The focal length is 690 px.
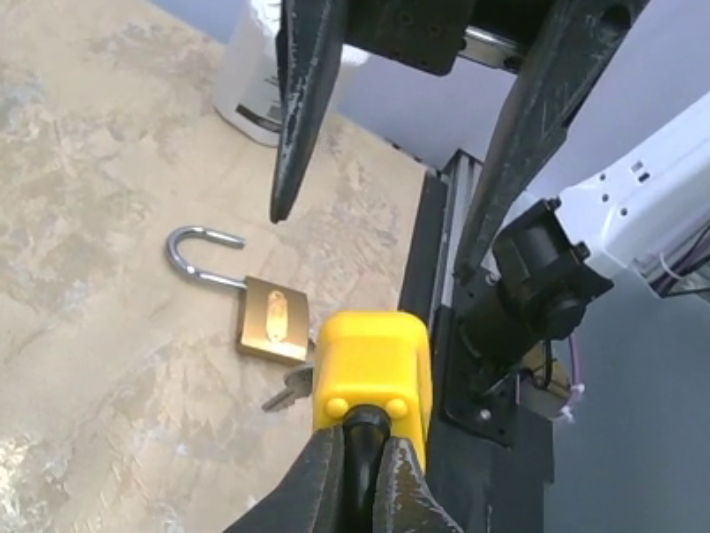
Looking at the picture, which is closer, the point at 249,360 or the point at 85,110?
the point at 249,360

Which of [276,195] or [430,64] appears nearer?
[276,195]

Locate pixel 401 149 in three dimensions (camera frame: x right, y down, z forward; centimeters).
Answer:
(5.6, -13.7, 82.4)

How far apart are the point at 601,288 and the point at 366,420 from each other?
1.367 ft

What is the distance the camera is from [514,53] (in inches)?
9.23

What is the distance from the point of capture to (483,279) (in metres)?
0.665

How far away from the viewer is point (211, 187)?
1.941 ft

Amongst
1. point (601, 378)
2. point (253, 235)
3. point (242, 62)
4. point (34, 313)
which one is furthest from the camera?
point (601, 378)

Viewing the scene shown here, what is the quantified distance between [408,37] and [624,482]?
1.613ft

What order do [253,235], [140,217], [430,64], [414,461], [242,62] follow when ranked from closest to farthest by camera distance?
[414,461] → [430,64] → [140,217] → [253,235] → [242,62]

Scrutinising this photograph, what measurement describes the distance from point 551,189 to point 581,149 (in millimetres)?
62

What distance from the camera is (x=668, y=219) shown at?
1.557 feet

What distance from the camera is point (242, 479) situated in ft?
1.410

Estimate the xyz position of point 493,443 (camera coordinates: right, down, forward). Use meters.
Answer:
(0.112, 0.143, 0.541)

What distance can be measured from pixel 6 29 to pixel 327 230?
30.7cm

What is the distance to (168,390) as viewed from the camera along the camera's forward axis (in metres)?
0.447

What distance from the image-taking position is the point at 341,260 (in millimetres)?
611

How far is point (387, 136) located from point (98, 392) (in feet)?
1.664

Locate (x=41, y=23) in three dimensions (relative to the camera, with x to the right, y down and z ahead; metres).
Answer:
(-0.267, -0.206, 0.625)

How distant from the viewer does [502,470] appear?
52.6 centimetres

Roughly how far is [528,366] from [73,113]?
1.413 feet

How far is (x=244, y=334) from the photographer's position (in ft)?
1.602

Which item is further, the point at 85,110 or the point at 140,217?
the point at 85,110
